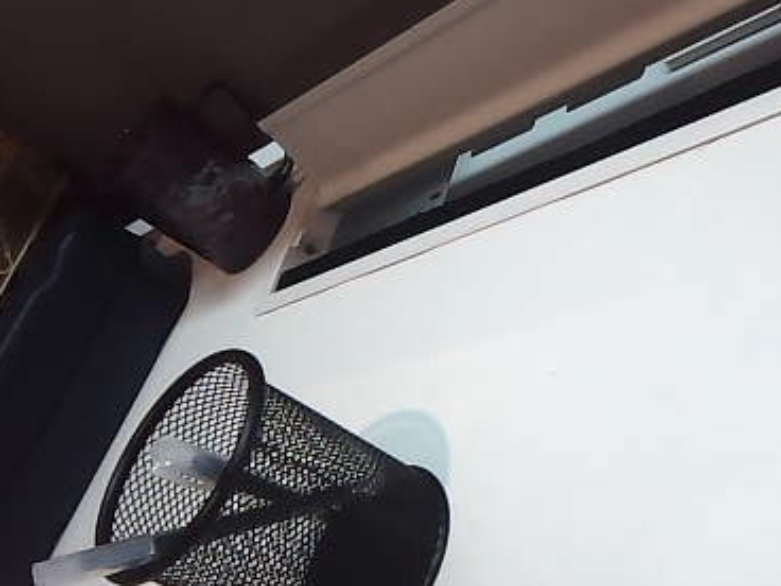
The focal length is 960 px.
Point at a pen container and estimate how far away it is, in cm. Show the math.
Location: (289, 523)
Edges: (125, 448), (440, 556)
Span in the image = √((440 - 125)² + (556 - 448)²) = 333 px
True span ≈ 12.8 cm
Distance = focal length · true span / span in the image = 960 · 12.8 / 333 = 36.9 cm
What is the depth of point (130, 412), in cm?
66.4
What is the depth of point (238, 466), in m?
0.312
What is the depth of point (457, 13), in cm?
50.4
